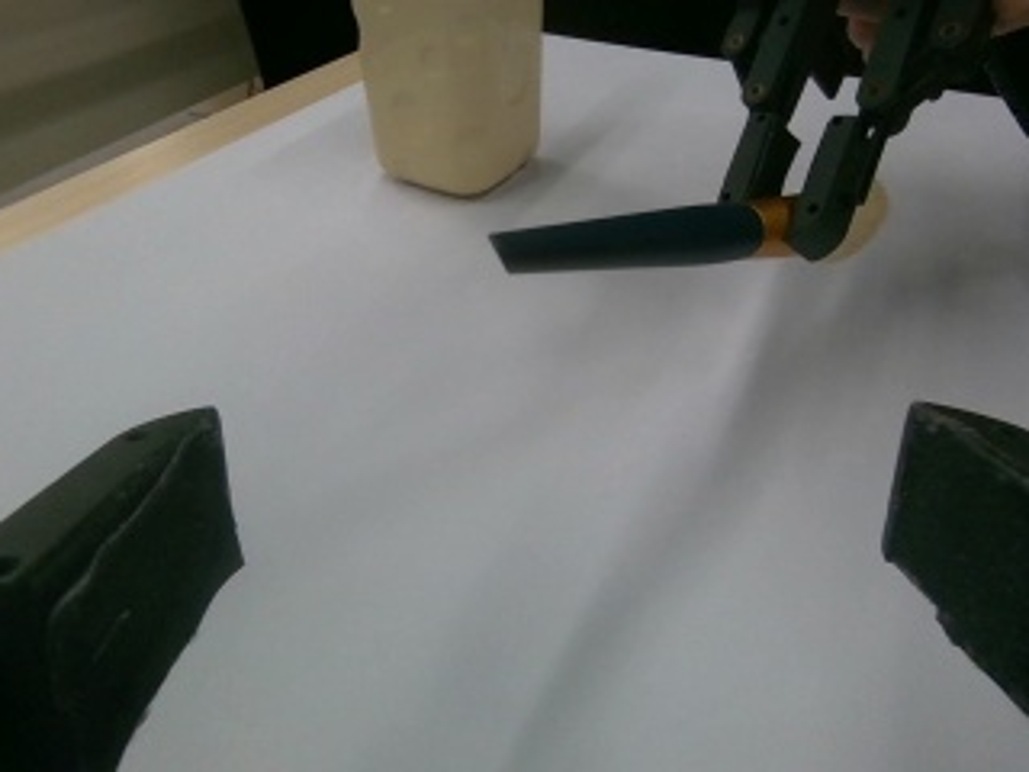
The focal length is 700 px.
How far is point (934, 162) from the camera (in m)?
0.417
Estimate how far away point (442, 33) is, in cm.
33.7
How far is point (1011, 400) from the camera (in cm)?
27.1
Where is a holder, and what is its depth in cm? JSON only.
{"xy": [451, 88], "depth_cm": 35.4}
